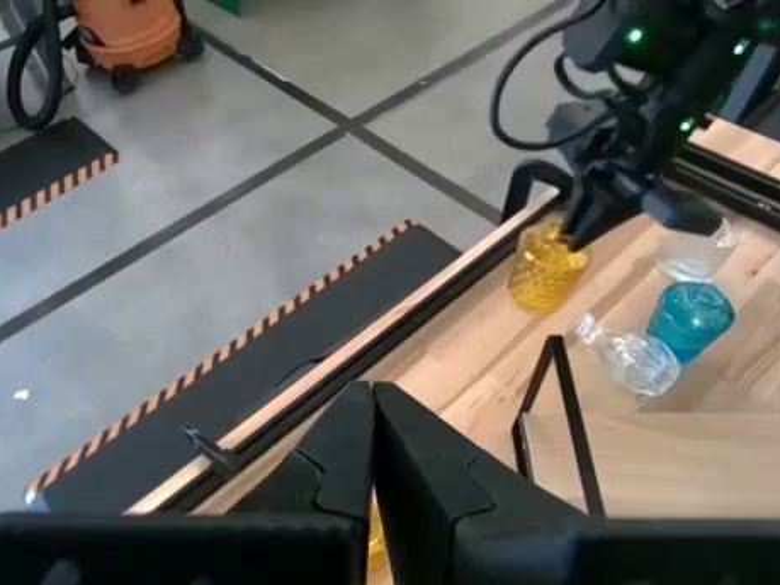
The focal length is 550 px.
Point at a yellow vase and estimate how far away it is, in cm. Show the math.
Position in the image: (551, 266)
Endpoints: (521, 242), (570, 291)
Span in pixels = √((570 - 521)² + (291 - 242)²) = 69 px
Physical span ≈ 7.9 cm
Depth = focal length × physical span / span in pixels = 550 × 7.9 / 69 = 63.0 cm
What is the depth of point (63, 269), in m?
2.01
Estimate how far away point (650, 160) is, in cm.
44.3
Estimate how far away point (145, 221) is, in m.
2.13
